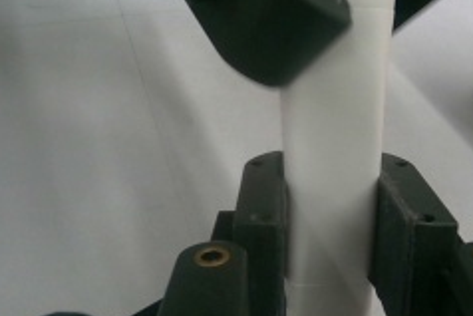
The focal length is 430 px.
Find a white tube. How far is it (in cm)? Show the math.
Position in the image: (332, 100)
Edges: (282, 122), (379, 129)
Size in pixels = √((379 − 282)² + (129 − 122)²) = 97 px
True size ≈ 1.9 cm
Distance from the camera = focal length × true size ÷ size in pixels = 430 × 1.9 ÷ 97 = 8.4 cm
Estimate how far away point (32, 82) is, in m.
0.21
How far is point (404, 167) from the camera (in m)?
0.10
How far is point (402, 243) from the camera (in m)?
0.08
